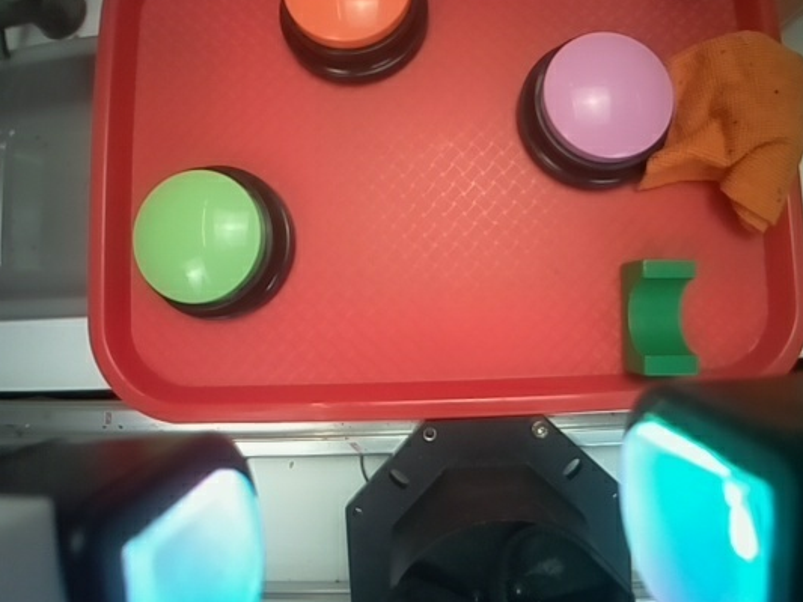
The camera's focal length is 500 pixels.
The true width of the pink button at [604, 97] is 7.1 cm.
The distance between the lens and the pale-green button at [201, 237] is 25.2 cm.
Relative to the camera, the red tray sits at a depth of 28.6 cm.
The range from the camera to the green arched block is 27.1 cm.
